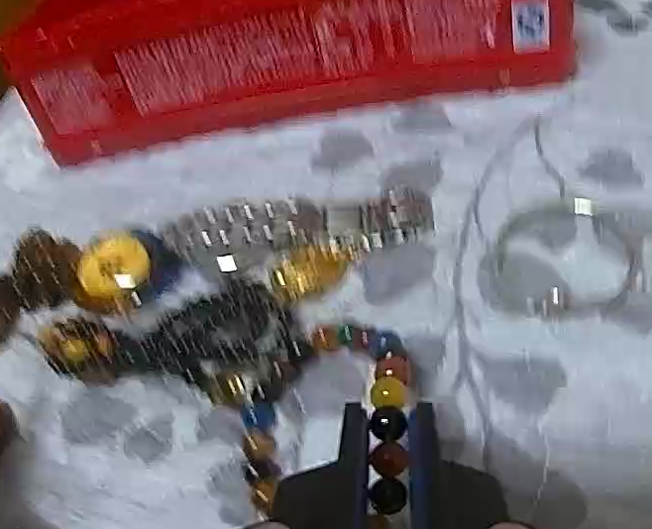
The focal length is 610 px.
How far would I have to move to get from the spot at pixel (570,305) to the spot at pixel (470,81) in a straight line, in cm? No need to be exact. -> Best guess: 11 centimetres.
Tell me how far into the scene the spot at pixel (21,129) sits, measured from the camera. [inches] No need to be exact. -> Roughly 12 inches.
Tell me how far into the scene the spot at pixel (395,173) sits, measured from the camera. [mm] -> It's 215 millimetres away.
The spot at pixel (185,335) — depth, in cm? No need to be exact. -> It's roughly 18 centimetres from the lens.
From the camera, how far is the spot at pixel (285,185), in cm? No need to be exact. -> The depth is 22 centimetres.
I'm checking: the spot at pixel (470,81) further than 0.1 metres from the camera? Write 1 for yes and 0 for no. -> 1
